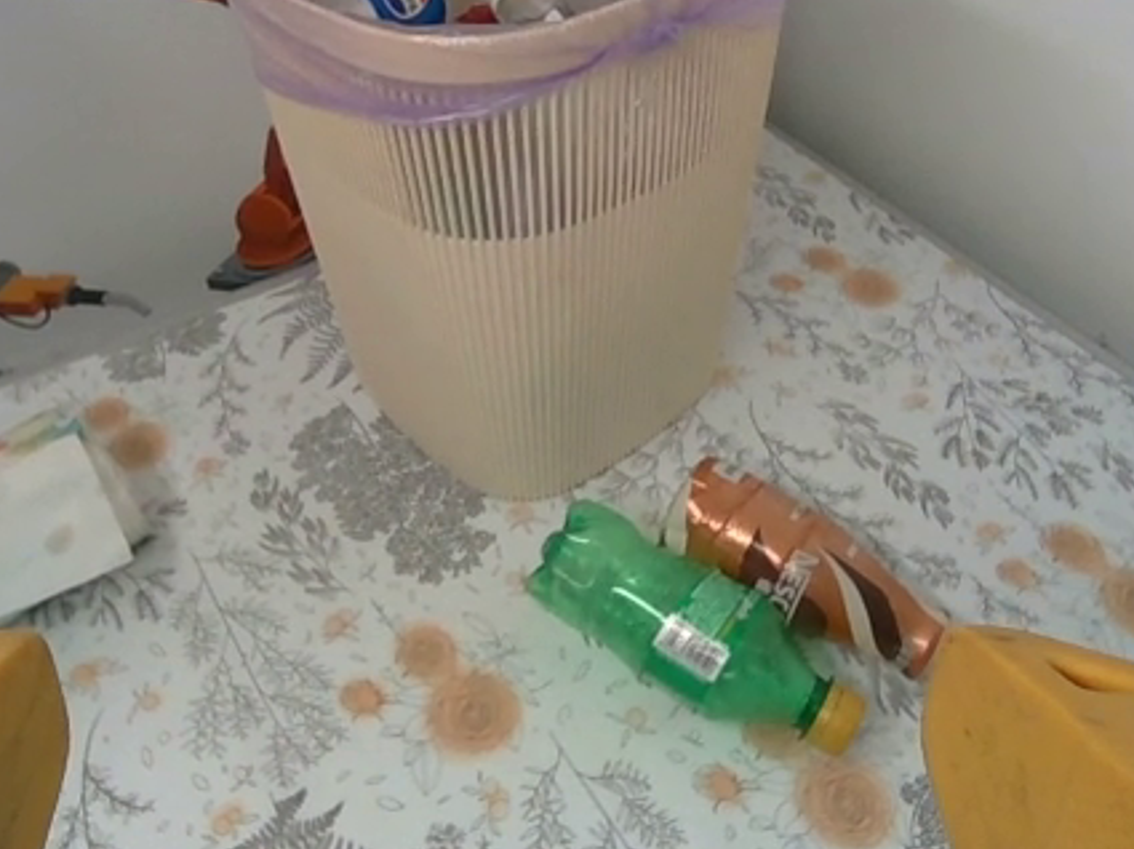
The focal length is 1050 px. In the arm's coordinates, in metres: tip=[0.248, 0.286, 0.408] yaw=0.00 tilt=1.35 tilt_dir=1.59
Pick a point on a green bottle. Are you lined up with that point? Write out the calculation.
Green bottle: pixel (689, 631)
Going straight down, the gripper lands: below the picture
Error right in the picture ≈ 0.069 m
Error up in the picture ≈ 0.220 m
Picture right, in the arm's axes = (cos(yaw), sin(yaw)) = (cos(0.00), sin(0.00)) = (1.000, 0.000)
Picture up, in the arm's axes = (-sin(yaw), cos(yaw)) = (0.000, 1.000)
Move = error right × picture right + error up × picture up = 0.069 × (1.000, 0.000) + 0.220 × (0.000, 1.000) = (0.069, 0.220) m
Target = tip + move = (0.248, 0.286) + (0.069, 0.220) = (0.317, 0.506) m
Distance to move = √(0.069² + 0.220²) = 0.231 m
Lined up (within 0.02 m)? 0.231 ≥ 0.02, so no
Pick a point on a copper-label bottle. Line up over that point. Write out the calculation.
Copper-label bottle: pixel (799, 561)
Going straight down, the gripper lands: below the picture
Error right in the picture ≈ 0.127 m
Error up in the picture ≈ 0.257 m
Picture right, in the arm's axes = (cos(yaw), sin(yaw)) = (cos(0.00), sin(0.00)) = (1.000, 0.000)
Picture up, in the arm's axes = (-sin(yaw), cos(yaw)) = (0.000, 1.000)
Move = error right × picture right + error up × picture up = 0.127 × (1.000, 0.000) + 0.257 × (0.000, 1.000) = (0.127, 0.257) m
Target = tip + move = (0.248, 0.286) + (0.127, 0.257) = (0.375, 0.543) m
Distance to move = √(0.127² + 0.257²) = 0.287 m
Already lined up (within 0.02 m)? 0.287 ≥ 0.02, so no
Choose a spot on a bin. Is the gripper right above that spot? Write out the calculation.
Bin: pixel (537, 276)
Going straight down, the gripper lands: below the picture
Error right in the picture ≈ 0.008 m
Error up in the picture ≈ 0.334 m
Picture right, in the arm's axes = (cos(yaw), sin(yaw)) = (cos(0.00), sin(0.00)) = (1.000, 0.000)
Picture up, in the arm's axes = (-sin(yaw), cos(yaw)) = (0.000, 1.000)
Move = error right × picture right + error up × picture up = 0.008 × (1.000, 0.000) + 0.334 × (0.000, 1.000) = (0.008, 0.334) m
Target = tip + move = (0.248, 0.286) + (0.008, 0.334) = (0.256, 0.620) m
Distance to move = √(0.008² + 0.334²) = 0.334 m
Lined up (within 0.02 m)? 0.334 ≥ 0.02, so no
